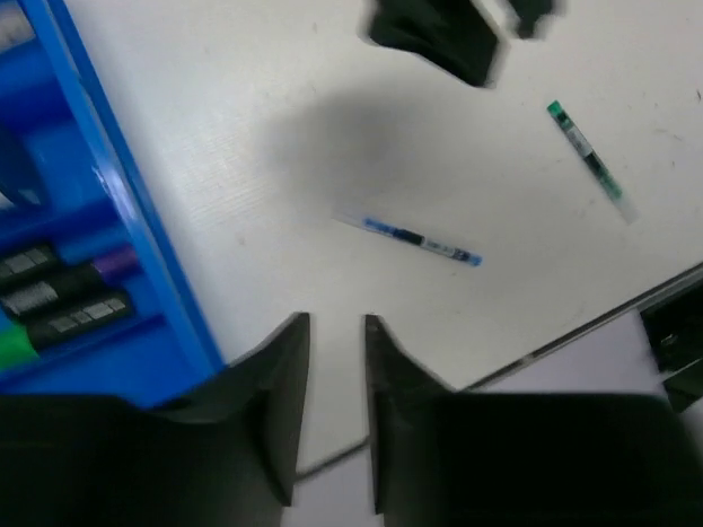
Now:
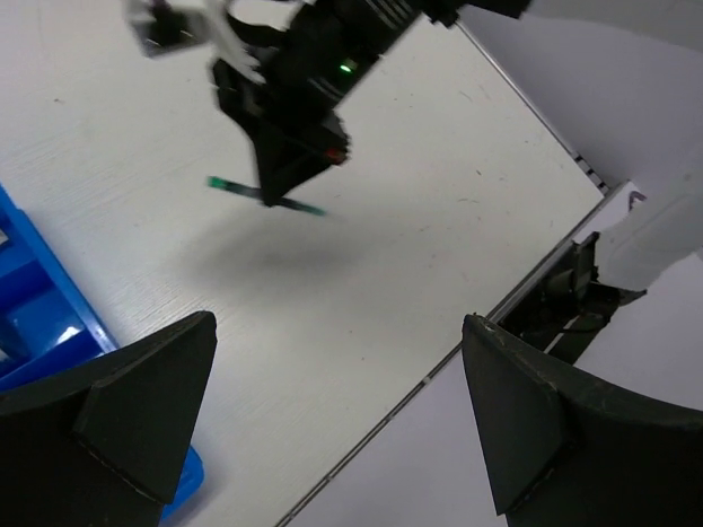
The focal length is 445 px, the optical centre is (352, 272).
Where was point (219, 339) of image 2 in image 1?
[284, 239]
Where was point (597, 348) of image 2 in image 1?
out of view
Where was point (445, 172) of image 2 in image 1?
[651, 81]
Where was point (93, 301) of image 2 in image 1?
[133, 144]
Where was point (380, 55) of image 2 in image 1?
moved
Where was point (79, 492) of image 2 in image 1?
on the gripper
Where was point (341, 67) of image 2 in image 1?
moved
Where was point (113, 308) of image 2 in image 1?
[159, 164]
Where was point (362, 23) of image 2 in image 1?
moved
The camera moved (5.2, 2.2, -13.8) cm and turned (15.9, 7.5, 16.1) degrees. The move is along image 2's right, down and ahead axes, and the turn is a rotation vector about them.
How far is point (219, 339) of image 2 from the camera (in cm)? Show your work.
Same point in image 1: (284, 239)
Lens distortion: small
Without the rotation = (284, 239) rotated by (-15.9, -7.5, -16.1) degrees = (232, 393)
Shift in y = 393 - 339 = 54 px
Pixels from centre = 393 - 272 = 121 px
Depth = (focal length * move down - pixels from centre * move ahead) / shift = (445 * 2.2 - 121 * (-13.8)) / 54 = (979 - (-1669.8)) / 54 = 2648.8 / 54 = 49.1 cm
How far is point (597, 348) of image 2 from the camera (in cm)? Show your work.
Same point in image 1: out of view, so can't triangulate
Depth by eye ≈ 62.8 cm
